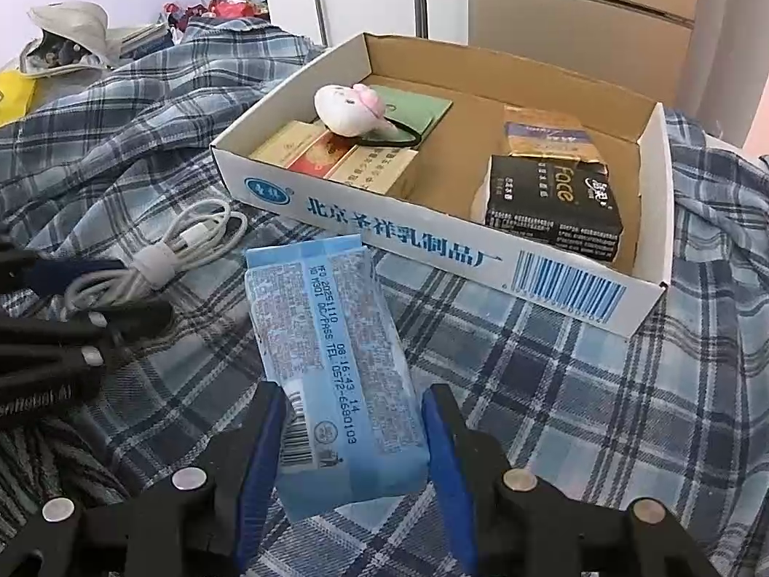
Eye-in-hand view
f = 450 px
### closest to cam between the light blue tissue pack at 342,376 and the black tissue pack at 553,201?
The light blue tissue pack.

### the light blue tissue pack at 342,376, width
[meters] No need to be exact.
0.03 m.

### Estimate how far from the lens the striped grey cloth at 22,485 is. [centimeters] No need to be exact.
12 cm.

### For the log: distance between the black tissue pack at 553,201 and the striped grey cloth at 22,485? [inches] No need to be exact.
10 in.

